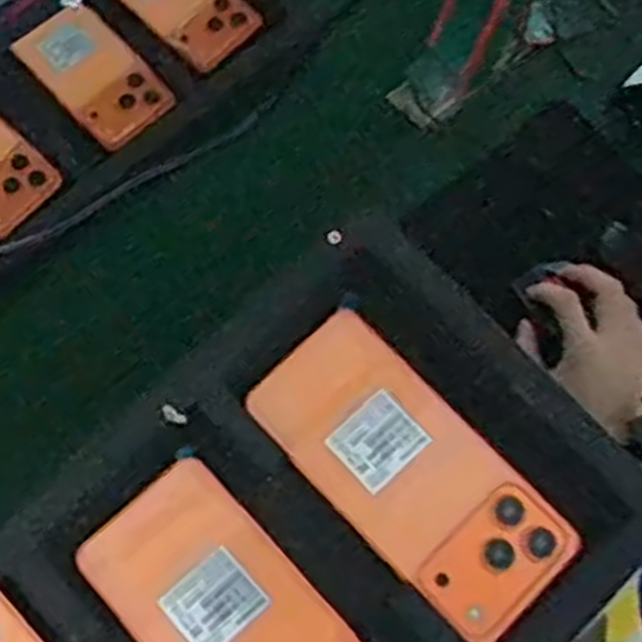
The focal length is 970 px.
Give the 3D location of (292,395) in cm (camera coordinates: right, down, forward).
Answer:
(-1.4, 3.6, 47.0)

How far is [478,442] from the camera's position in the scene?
477 mm

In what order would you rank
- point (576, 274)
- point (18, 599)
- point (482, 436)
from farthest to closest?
point (576, 274) > point (482, 436) > point (18, 599)

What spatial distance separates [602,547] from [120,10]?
58.4cm

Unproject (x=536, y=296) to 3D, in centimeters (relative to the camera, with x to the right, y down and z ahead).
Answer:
(15.8, -1.8, 72.7)

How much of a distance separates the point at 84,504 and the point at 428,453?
0.546ft

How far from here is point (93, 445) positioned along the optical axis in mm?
461

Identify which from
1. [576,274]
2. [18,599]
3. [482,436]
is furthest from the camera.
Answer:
[576,274]

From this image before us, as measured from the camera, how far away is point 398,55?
784mm

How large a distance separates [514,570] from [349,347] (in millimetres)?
129

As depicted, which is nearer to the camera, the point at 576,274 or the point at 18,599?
the point at 18,599

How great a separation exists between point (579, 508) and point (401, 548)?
0.284ft

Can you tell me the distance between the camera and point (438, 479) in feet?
1.542

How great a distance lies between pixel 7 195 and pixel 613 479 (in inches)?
20.17

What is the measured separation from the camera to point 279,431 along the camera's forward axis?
46.7 cm

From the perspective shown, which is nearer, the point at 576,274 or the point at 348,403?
the point at 348,403

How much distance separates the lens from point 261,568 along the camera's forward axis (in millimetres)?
454

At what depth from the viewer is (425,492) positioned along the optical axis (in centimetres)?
46.8

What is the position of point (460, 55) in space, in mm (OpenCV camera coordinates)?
(111, -211, 778)

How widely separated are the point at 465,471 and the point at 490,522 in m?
0.026

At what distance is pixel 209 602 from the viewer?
1.464 ft

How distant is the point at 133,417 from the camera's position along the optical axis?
0.464 m
